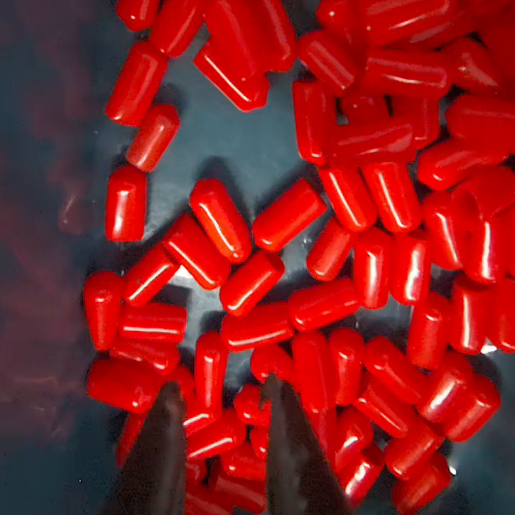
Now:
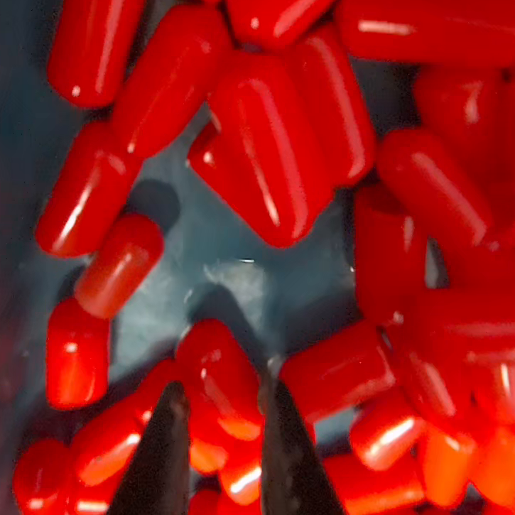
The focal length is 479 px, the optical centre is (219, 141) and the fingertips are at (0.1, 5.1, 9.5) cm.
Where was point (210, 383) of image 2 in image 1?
[209, 217]
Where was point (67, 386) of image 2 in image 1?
[120, 222]
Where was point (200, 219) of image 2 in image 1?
[200, 108]
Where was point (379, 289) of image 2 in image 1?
[309, 137]
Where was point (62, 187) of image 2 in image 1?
[121, 79]
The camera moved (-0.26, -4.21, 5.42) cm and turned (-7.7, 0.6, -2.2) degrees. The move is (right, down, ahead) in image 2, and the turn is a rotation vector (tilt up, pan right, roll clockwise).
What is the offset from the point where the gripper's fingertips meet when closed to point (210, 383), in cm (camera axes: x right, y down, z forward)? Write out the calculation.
Same point in image 1: (209, 217)
Lens distortion: small
Without the rotation = (209, 217) rotated by (7.7, -0.6, 2.2) degrees = (202, 151)
Parallax in y = 151 - 383 = -232 px
Pixels from centre = 151 - 141 = 10 px
Depth = (focal length · move down - pixels from centre · move ahead) / parallax = (479 · (-4.21) - 10 · 5.42) / (-232) = (-2016.59 - 54.2) / (-232) = -2070.79 / (-232) = 8.9 cm
Right of the camera ≈ -0.2 cm
Down from the camera ≈ 4.2 cm
From the fingertips = (right, down, depth) - fingertips = (-0.2, 4.2, 8.9) - (0.1, 5.1, 9.5) = (-0.3, -0.9, -0.6) cm
Between the fingers? maybe
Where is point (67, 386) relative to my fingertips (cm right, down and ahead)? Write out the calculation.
Same point in image 1: (120, 222)
Lens distortion: small
Without the rotation = (120, 222) rotated by (7.7, -0.6, 2.2) degrees = (114, 153)
Parallax in y = 153 - 386 = -233 px
Pixels from centre = 153 - 141 = 12 px
Depth = (focal length · move down - pixels from centre · move ahead) / parallax = (479 · (-4.21) - 12 · 5.42) / (-233) = (-2016.59 - 65.04) / (-233) = -2081.63 / (-233) = 8.9 cm
Right of the camera ≈ -2.8 cm
Down from the camera ≈ 4.3 cm
From the fingertips = (right, down, depth) - fingertips = (-2.8, 4.3, 8.9) - (0.1, 5.1, 9.5) = (-2.9, -0.8, -0.6) cm
Between the fingers? maybe
